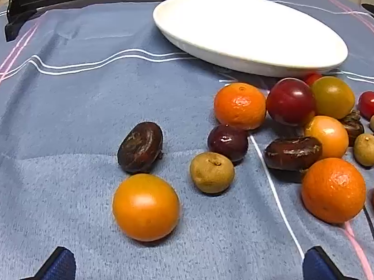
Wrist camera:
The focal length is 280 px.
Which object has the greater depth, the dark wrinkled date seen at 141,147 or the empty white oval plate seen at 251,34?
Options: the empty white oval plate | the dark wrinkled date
the empty white oval plate
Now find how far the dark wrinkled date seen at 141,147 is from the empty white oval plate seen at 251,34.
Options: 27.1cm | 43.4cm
27.1cm
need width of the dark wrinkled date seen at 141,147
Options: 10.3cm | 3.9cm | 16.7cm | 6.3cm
3.9cm
